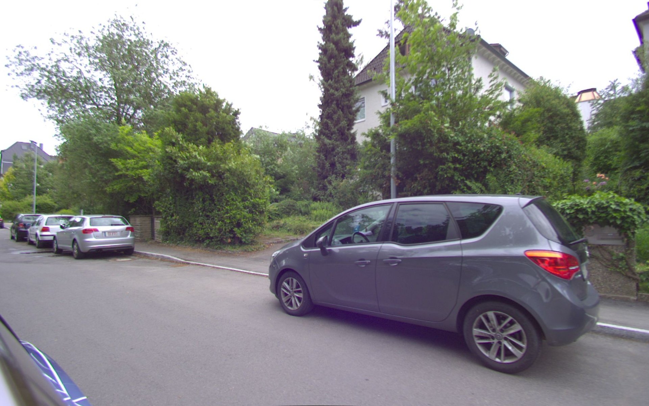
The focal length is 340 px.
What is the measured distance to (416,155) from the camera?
770cm

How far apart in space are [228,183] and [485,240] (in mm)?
9263

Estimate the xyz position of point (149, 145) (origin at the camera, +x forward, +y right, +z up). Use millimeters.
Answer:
(15243, -7669, 2452)

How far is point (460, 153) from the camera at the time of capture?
6.90m

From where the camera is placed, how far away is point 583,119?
11.3 m

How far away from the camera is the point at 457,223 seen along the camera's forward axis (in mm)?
3352

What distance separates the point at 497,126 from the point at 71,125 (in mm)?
16574

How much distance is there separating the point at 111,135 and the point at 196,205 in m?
7.57

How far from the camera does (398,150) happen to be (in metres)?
7.48

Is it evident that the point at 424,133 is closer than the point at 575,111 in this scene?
Yes

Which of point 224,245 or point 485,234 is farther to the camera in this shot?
point 224,245

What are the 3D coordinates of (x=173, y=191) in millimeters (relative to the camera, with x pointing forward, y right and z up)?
(13234, -5719, 406)

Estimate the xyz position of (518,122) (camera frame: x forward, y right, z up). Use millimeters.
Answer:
(7288, 4302, 1668)

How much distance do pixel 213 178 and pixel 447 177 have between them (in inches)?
295

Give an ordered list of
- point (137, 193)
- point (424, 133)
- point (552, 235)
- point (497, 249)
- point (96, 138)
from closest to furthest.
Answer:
point (552, 235)
point (497, 249)
point (424, 133)
point (96, 138)
point (137, 193)

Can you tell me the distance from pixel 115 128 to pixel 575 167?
20.3m

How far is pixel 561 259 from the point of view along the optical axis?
286 cm

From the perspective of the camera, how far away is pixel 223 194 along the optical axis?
42.0ft

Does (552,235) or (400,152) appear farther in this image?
(400,152)

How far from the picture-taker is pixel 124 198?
16184 millimetres

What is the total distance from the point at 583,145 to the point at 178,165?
45.0 ft

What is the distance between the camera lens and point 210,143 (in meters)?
12.0

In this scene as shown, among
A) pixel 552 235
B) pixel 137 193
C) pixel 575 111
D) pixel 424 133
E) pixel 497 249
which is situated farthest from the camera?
pixel 137 193
